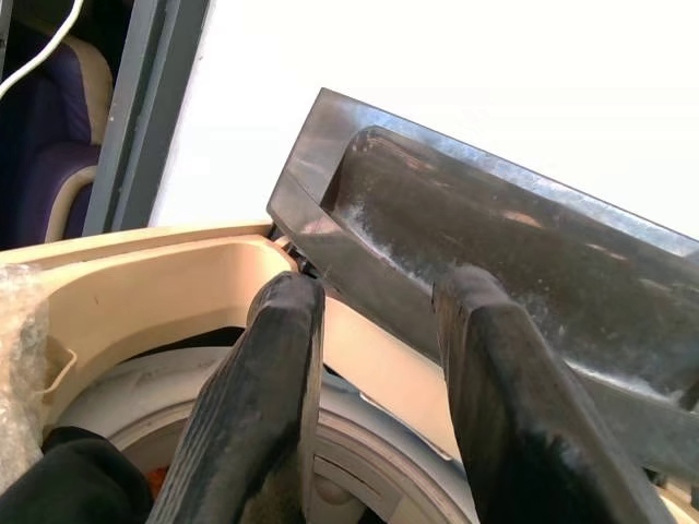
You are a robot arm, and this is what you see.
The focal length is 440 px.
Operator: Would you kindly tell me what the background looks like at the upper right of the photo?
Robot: It is a plain, bright white surface.
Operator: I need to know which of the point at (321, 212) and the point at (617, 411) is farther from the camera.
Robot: the point at (321, 212)
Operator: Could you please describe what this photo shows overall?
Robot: Two dark gripper fingers reach into view from the bottom, in front of a shiny metal piece with a long recessed hollow. Below and to the left are a cream-coloured plastic frame and a pale, rounded part with curved rims, with some clear bubble wrap at the left edge. Behind them are a plain white surface and, at the upper left, a grey frame beside dark purple and cream padded shapes.
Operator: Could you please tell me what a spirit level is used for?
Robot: A spirit level is used to check whether a surface is perfectly horizontal or vertical.
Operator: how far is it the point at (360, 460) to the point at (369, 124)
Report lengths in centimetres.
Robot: 35 cm
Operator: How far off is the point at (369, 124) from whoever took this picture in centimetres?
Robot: 40 cm
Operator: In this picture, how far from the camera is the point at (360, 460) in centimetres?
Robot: 48 cm
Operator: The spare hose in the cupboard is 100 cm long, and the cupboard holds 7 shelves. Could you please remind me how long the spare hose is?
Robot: 100 cm
